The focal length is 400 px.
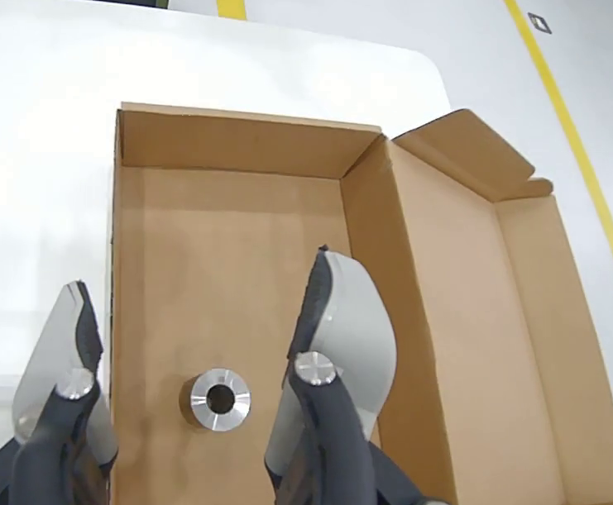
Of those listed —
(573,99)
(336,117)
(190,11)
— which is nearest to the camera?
(336,117)

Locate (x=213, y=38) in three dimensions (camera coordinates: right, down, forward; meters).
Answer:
(-0.094, -0.217, 0.398)

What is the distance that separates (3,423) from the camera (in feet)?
0.703

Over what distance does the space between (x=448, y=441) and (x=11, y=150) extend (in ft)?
1.264

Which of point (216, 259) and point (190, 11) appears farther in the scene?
point (190, 11)

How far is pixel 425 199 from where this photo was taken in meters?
0.350

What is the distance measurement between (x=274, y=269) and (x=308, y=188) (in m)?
0.088

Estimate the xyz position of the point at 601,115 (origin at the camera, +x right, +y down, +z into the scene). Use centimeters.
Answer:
(118.8, -55.5, 184.8)

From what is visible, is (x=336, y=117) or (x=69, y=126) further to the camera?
(x=336, y=117)

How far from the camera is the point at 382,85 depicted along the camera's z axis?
46.2 cm

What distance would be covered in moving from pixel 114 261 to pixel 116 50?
243 mm

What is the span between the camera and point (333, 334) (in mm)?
99

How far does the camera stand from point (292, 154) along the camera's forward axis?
34.1cm

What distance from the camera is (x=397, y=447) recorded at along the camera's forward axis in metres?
0.299

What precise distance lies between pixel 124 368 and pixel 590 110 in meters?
2.110

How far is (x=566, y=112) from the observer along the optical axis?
5.725 ft

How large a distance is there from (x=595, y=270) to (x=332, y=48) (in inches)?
54.04

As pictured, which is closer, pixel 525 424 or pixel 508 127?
pixel 525 424

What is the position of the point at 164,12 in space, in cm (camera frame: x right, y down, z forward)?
(-14.2, -24.4, 38.6)

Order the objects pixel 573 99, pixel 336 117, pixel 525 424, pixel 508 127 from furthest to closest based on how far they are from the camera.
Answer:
pixel 573 99, pixel 508 127, pixel 336 117, pixel 525 424

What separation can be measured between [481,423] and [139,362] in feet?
0.812

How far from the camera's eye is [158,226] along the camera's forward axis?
0.303 m

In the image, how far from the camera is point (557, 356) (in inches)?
16.67
